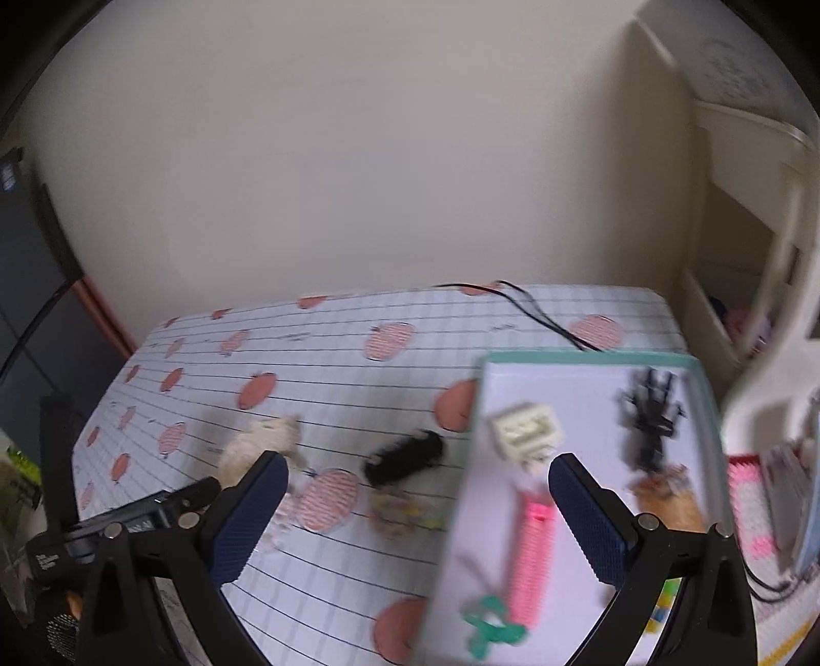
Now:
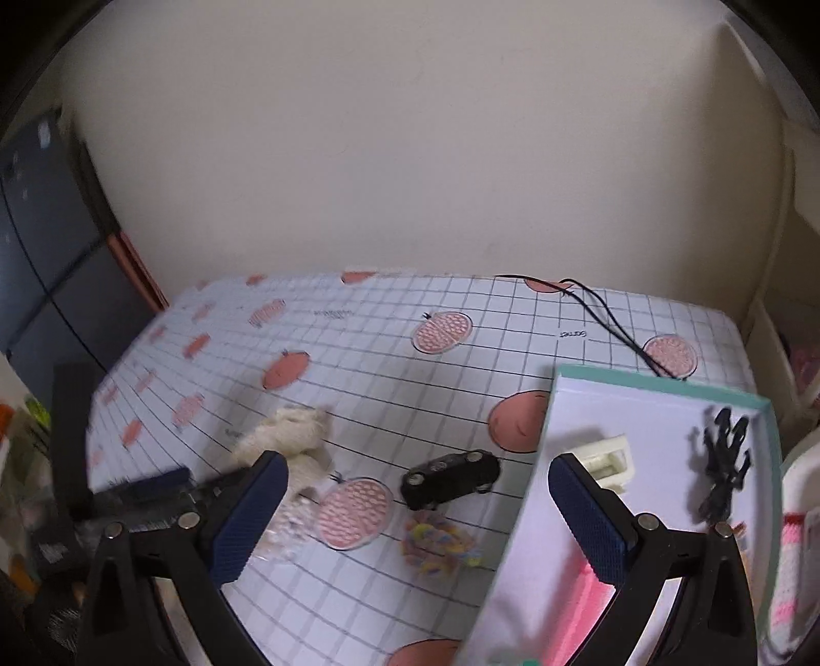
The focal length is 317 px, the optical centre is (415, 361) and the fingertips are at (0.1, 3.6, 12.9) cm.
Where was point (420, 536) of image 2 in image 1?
[382, 506]
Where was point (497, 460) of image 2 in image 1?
[441, 438]
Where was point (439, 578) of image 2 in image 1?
[405, 544]
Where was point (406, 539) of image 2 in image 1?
[374, 514]
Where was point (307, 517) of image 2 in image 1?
[289, 508]
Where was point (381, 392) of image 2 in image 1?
[340, 397]
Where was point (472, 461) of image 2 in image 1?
[420, 440]
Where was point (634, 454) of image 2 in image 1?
[561, 418]
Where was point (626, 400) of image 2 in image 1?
[552, 376]
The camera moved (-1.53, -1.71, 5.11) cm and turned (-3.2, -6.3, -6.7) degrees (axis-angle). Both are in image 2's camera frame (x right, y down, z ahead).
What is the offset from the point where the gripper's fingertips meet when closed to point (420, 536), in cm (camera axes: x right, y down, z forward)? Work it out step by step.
In image 1: (382, 506)
Lens distortion: too large to triangulate
Estimated depth ≈ 18.5 cm
Right of the camera ≈ 0.3 cm
Down from the camera ≈ 11.5 cm
Offset = (right, down, depth) - fingertips = (0.3, 11.5, 18.5) - (0.1, 3.6, 12.9) = (0.2, 7.9, 5.6) cm
Is that point where the fingertips would close? no
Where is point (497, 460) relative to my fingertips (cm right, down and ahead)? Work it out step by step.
In image 1: (441, 438)
Lens distortion: too large to triangulate
Estimated depth ≈ 21.3 cm
Right of the camera ≈ 5.9 cm
Down from the camera ≈ 7.1 cm
Offset = (right, down, depth) - fingertips = (5.9, 7.1, 21.3) - (0.1, 3.6, 12.9) = (5.8, 3.5, 8.4) cm
Is that point where the fingertips would close? no
